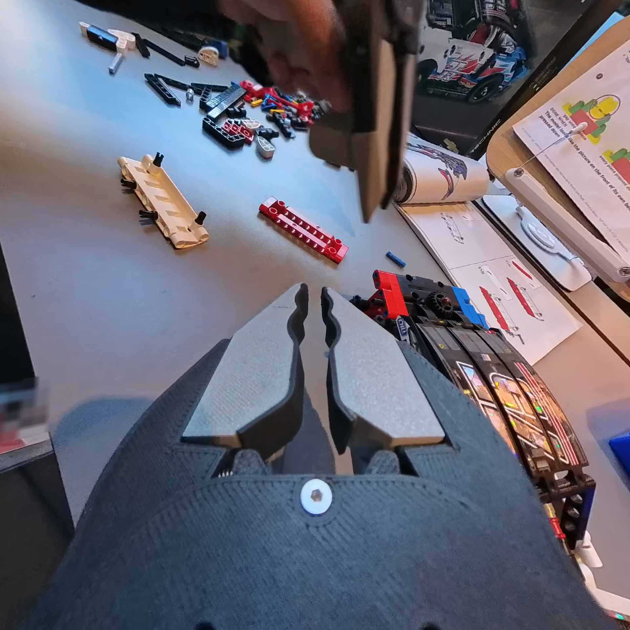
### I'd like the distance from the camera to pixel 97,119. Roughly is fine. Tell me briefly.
It's roughly 22 cm from the lens.

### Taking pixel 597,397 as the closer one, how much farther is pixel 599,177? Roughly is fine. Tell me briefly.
6 cm, approximately.

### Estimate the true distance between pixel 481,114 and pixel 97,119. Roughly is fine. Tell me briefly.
57 cm or so.

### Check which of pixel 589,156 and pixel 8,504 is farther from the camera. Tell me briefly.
Pixel 589,156 sits farther back.

